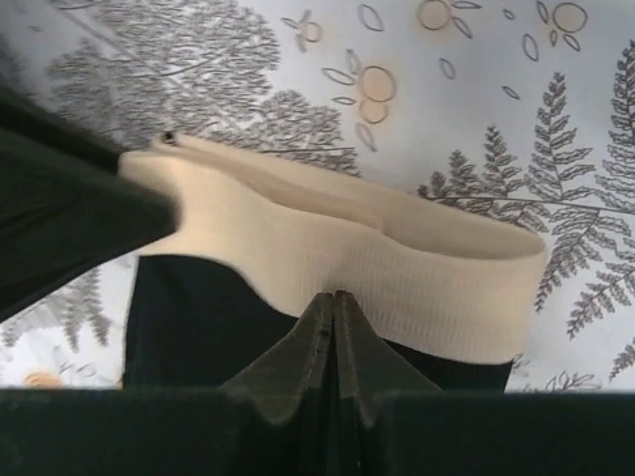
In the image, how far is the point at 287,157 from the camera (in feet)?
0.546

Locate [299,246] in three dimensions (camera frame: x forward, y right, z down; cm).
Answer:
(15.8, -0.5, 0.3)

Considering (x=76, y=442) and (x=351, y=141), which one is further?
(x=351, y=141)

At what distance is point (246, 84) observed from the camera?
0.534ft

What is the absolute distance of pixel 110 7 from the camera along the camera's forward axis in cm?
17.1

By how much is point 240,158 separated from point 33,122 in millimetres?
60

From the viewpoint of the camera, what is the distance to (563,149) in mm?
136

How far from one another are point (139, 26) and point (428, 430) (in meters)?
0.172

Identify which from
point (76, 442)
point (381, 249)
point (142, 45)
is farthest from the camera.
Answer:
point (142, 45)

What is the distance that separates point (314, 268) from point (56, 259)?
0.245 feet

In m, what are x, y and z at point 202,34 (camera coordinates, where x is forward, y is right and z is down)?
(0.163, -0.036, -0.064)

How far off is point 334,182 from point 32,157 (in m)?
0.083

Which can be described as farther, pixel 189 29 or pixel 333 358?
pixel 189 29

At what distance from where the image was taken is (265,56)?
0.517ft

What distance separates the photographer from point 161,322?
0.197 m

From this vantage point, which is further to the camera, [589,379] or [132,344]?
[132,344]

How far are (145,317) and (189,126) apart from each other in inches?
3.04

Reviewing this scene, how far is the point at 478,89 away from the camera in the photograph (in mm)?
138

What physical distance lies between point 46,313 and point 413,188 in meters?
0.181

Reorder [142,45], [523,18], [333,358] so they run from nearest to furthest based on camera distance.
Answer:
1. [333,358]
2. [523,18]
3. [142,45]

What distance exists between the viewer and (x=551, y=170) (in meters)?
0.139

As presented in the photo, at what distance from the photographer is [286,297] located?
6.56 inches

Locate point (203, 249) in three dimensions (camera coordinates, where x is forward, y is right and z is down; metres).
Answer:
(0.176, -0.038, 0.004)
